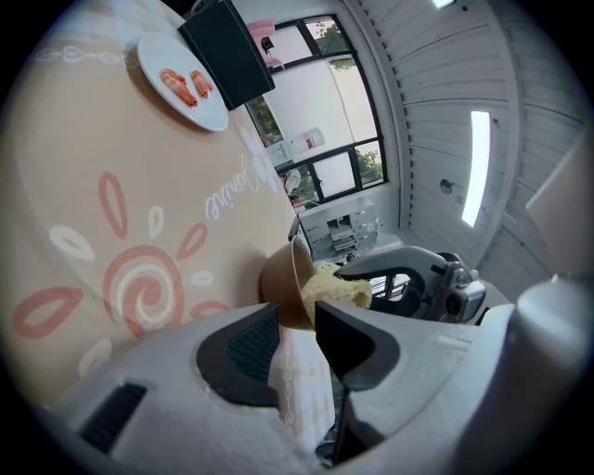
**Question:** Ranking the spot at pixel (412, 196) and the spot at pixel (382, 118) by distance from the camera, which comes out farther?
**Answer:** Between the spot at pixel (412, 196) and the spot at pixel (382, 118), the one lying at greater depth is the spot at pixel (412, 196).

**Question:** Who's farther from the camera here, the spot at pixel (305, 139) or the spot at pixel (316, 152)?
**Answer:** In terms of distance to the camera, between the spot at pixel (305, 139) and the spot at pixel (316, 152) the larger belongs to the spot at pixel (316, 152).

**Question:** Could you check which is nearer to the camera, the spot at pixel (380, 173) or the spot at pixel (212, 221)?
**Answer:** Of the spot at pixel (380, 173) and the spot at pixel (212, 221), the camera is closer to the spot at pixel (212, 221).

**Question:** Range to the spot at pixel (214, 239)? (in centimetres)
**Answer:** Looking through the camera, the spot at pixel (214, 239) is about 11 cm away.

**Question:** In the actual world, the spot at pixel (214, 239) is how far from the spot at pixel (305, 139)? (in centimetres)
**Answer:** The real-world distance between the spot at pixel (214, 239) and the spot at pixel (305, 139) is approximately 219 cm.

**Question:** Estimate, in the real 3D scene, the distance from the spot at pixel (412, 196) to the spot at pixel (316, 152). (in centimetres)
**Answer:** Measured in 3D, the distance from the spot at pixel (412, 196) to the spot at pixel (316, 152) is 223 cm.

